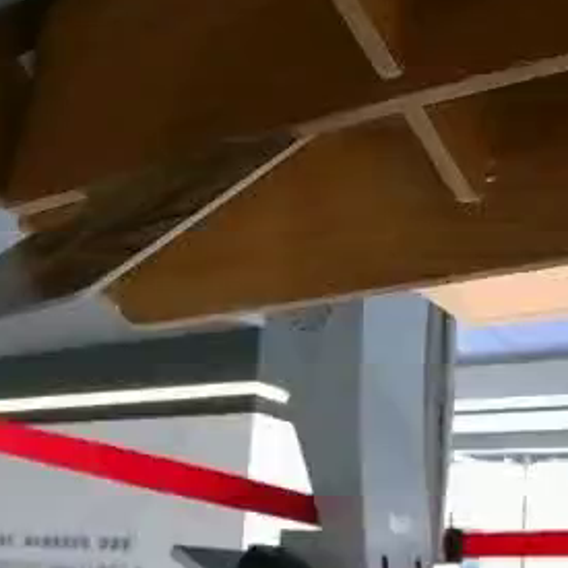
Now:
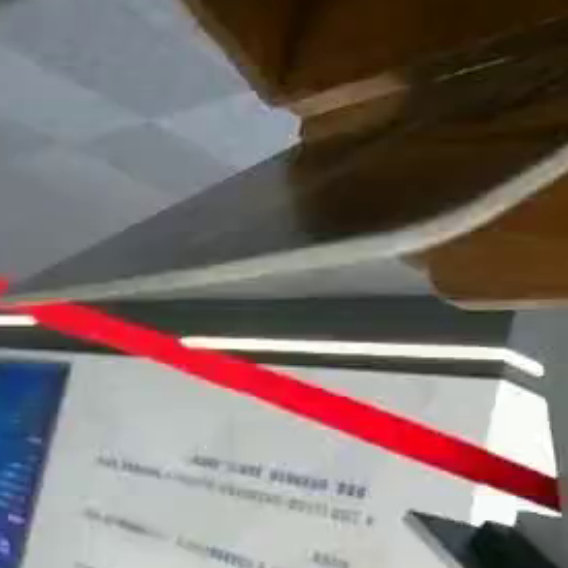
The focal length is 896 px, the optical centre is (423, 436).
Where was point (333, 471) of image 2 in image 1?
[93, 527]
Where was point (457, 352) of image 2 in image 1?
[207, 390]
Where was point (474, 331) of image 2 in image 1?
[222, 368]
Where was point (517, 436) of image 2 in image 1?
[274, 463]
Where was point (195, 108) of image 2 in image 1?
out of view
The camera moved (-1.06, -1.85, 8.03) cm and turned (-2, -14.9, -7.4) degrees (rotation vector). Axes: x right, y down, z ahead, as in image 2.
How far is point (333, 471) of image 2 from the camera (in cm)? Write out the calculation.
Same point in image 1: (93, 527)
Lens distortion: small
Corrected for the turn = (93, 527) rotated by (2, 14.9, 7.4) degrees = (333, 465)
Disparity in y = 465 - 471 = -6 px, too small to triangulate
Estimated depth ≈ 361.3 cm
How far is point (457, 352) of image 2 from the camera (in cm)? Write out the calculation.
Same point in image 1: (207, 390)
Lens distortion: small
Corrected for the turn = (207, 390) rotated by (2, 14.9, 7.4) degrees = (453, 348)
Disparity in x = 453 - 457 = -4 px, too small to triangulate
Estimated depth ≈ 334.7 cm
